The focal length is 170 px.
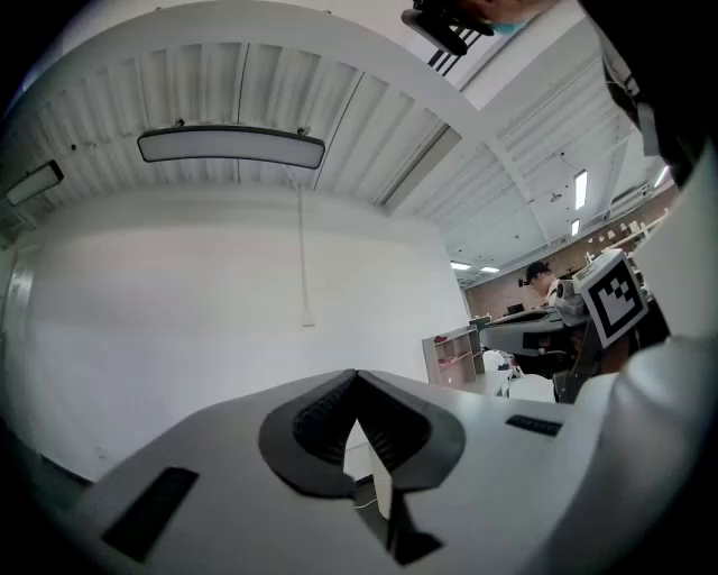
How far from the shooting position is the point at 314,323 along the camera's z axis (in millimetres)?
1116

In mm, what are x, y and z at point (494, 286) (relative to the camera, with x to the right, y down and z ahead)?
(4722, 18, 4934)

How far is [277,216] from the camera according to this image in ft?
4.16

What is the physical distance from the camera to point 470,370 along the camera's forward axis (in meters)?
1.53

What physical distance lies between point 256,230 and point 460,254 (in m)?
4.01

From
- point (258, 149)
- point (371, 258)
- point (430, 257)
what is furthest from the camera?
point (430, 257)

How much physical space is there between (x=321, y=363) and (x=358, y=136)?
5.717 feet

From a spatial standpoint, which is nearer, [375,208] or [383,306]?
[383,306]

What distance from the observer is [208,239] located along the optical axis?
0.96m

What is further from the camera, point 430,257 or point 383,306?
point 430,257

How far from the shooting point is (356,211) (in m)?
1.68

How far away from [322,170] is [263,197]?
587mm

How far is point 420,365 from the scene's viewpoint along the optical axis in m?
1.37

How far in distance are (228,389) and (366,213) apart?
74.39 inches

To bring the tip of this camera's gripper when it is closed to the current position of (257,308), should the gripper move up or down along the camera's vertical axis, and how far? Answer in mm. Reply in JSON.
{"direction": "down", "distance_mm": 87}

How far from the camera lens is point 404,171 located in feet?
4.96

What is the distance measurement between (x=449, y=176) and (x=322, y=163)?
4.514 ft

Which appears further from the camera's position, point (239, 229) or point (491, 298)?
point (491, 298)

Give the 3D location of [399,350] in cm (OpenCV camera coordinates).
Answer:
(35.1, 53.8, 133.5)

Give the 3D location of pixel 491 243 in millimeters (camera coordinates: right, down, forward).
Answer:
(3079, -995, 3228)

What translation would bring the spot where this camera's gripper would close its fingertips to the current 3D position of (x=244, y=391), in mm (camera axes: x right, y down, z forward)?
(-673, 562, 678)

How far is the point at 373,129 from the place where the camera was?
1.06m

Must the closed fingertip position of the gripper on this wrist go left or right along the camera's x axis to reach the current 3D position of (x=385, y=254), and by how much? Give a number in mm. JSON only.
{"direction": "right", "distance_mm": 265}

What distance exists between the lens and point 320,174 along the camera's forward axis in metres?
1.40

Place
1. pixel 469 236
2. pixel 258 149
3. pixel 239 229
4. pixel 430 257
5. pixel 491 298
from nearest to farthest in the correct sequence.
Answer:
pixel 258 149, pixel 239 229, pixel 430 257, pixel 469 236, pixel 491 298

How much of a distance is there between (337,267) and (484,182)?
7.141 feet

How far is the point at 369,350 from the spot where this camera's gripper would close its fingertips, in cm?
119.3
